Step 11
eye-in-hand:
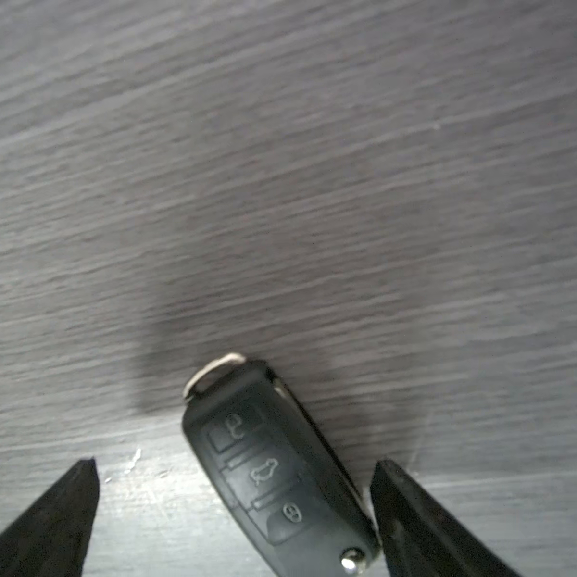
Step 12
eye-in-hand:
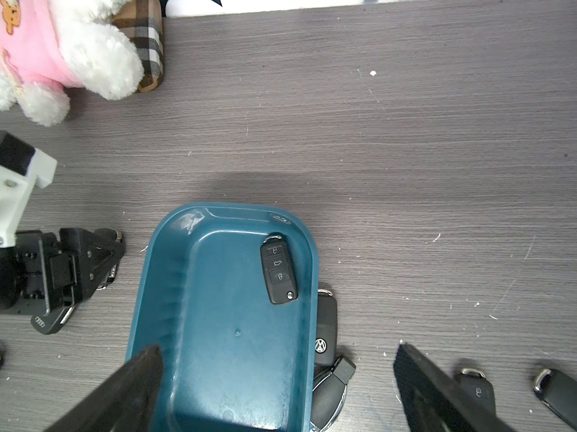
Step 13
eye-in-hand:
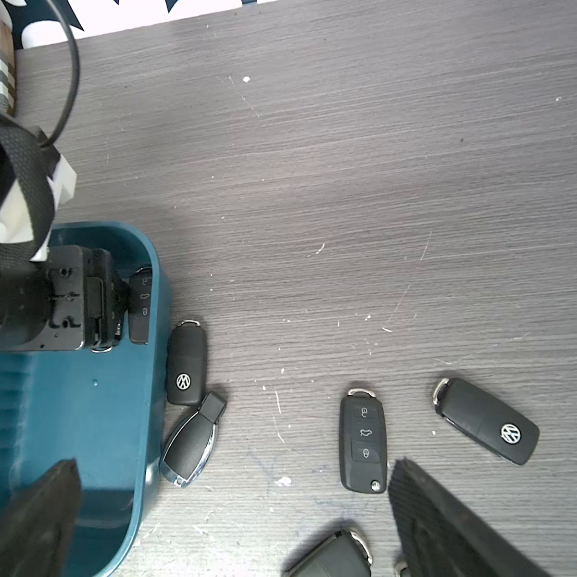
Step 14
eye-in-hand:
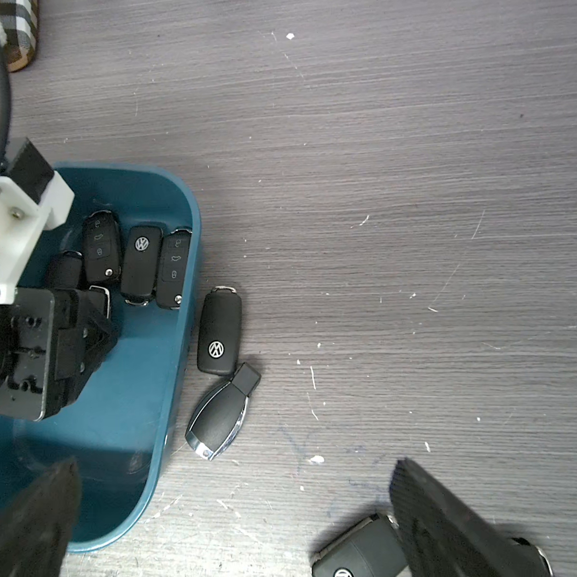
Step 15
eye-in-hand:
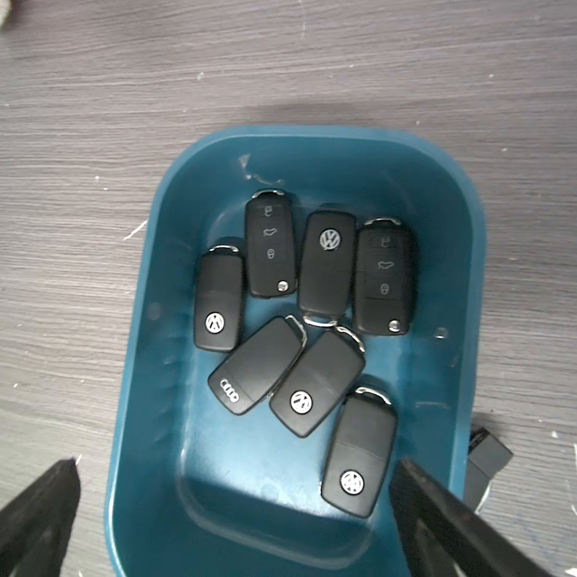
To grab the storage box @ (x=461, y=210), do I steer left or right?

Right

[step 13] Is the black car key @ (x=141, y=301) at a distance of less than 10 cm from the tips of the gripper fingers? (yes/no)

No

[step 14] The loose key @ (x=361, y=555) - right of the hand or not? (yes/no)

Yes

